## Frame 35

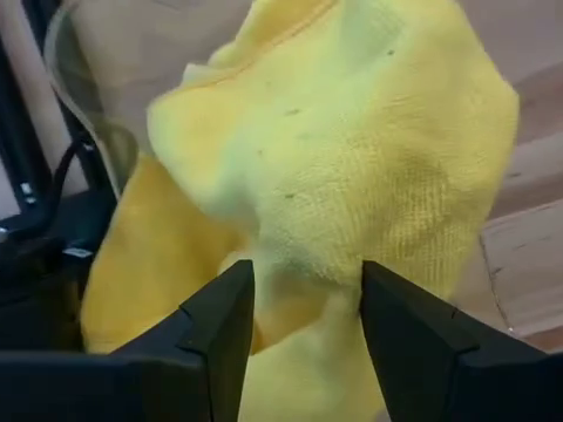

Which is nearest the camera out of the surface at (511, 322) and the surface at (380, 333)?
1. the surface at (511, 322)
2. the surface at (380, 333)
2. the surface at (380, 333)

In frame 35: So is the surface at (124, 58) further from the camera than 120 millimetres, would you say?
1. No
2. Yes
2. Yes

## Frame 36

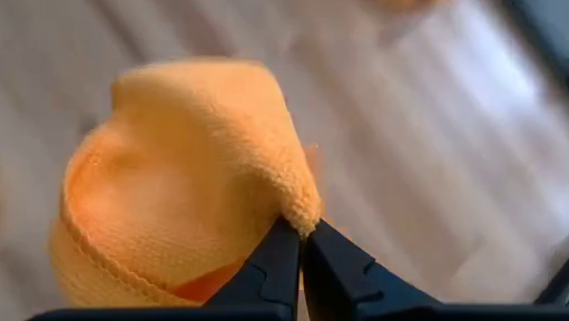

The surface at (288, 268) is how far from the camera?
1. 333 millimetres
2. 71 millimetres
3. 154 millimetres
2. 71 millimetres

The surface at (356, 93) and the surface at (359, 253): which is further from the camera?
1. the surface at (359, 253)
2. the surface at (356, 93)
2. the surface at (356, 93)

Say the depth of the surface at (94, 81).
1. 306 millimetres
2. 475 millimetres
1. 306 millimetres

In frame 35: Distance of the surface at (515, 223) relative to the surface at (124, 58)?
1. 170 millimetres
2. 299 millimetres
2. 299 millimetres

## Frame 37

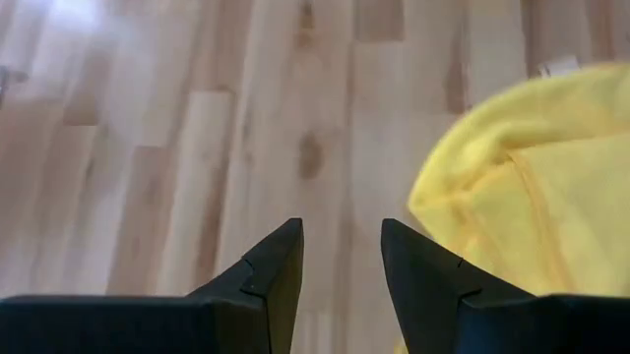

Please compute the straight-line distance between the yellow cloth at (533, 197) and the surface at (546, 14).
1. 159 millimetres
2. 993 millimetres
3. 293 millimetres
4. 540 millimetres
1. 159 millimetres

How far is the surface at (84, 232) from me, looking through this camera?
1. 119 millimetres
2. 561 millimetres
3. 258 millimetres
3. 258 millimetres

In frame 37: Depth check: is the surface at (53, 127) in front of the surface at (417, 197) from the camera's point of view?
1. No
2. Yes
1. No

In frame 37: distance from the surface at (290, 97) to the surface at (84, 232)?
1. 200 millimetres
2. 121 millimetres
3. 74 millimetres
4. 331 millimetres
1. 200 millimetres

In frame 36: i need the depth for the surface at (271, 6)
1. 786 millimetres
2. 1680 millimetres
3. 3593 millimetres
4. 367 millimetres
4. 367 millimetres

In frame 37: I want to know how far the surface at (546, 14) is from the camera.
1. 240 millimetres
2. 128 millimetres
1. 240 millimetres

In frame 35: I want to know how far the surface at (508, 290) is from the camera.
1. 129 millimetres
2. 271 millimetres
2. 271 millimetres

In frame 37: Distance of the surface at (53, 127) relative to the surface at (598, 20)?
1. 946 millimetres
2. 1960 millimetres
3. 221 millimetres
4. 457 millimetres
4. 457 millimetres

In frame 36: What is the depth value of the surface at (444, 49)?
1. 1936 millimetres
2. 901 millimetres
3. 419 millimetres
3. 419 millimetres

